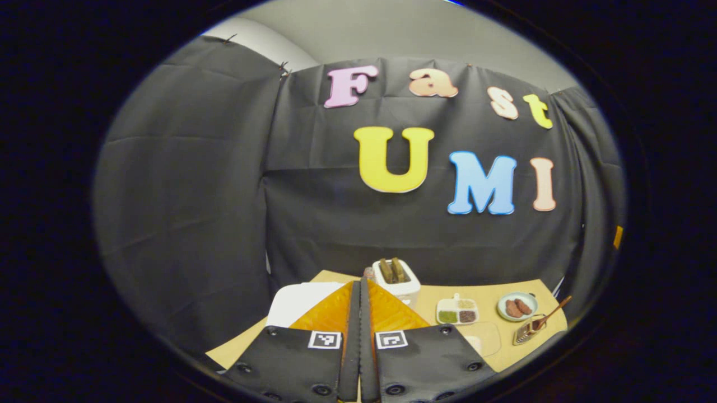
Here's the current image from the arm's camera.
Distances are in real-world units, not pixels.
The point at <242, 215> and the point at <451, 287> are 106cm apart.
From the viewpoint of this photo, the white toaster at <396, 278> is 55cm away.
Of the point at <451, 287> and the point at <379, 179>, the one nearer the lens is the point at <451, 287>.
